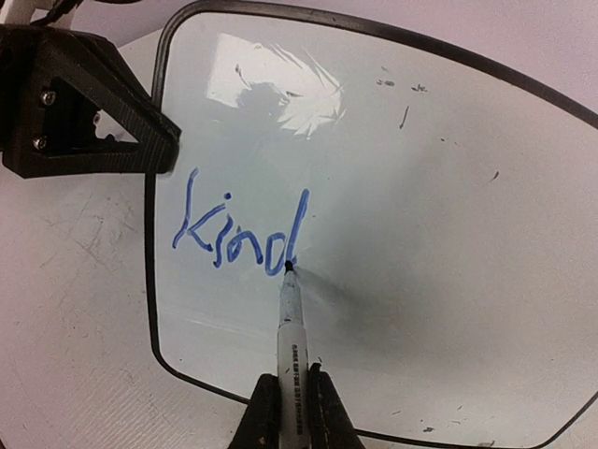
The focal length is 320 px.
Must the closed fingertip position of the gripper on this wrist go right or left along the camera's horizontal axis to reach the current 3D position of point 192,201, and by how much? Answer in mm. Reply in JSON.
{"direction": "left", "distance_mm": 43}

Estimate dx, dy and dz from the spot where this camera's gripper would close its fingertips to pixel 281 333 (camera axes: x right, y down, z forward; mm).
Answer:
(-6, -17, 7)

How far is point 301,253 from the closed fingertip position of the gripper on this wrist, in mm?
54

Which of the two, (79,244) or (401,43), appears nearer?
(401,43)

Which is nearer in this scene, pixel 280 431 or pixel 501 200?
pixel 280 431

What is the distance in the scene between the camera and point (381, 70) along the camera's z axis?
9.5cm

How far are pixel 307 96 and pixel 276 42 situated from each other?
22 mm

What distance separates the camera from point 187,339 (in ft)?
0.54

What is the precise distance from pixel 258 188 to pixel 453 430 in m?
0.19

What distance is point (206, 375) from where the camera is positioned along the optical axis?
177 millimetres

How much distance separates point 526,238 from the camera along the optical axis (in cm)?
10.7

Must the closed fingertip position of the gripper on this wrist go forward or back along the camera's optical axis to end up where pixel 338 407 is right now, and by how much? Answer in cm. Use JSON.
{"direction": "back", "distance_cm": 2.3}

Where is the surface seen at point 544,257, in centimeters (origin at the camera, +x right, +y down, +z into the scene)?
(10.7, 1.3, 10.8)

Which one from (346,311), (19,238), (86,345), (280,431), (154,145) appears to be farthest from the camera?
(19,238)

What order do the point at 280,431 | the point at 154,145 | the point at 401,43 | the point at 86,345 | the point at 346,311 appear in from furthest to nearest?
the point at 86,345, the point at 346,311, the point at 154,145, the point at 401,43, the point at 280,431

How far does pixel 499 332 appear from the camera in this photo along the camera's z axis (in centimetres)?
12.6

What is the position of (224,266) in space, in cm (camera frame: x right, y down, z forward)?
(-3.0, 1.7, 13.9)

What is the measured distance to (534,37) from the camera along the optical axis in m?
0.32

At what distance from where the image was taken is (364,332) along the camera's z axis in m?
0.14

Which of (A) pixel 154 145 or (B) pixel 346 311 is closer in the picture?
(A) pixel 154 145

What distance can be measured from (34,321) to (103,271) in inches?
3.30

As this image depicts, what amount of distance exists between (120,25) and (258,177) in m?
0.60

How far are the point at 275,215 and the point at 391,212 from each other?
1.74 inches

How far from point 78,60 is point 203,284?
113 millimetres

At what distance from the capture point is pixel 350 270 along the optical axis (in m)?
0.13

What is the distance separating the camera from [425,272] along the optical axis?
12.2 cm

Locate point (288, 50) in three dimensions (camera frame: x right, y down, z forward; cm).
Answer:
(-0.1, -6.0, 9.8)
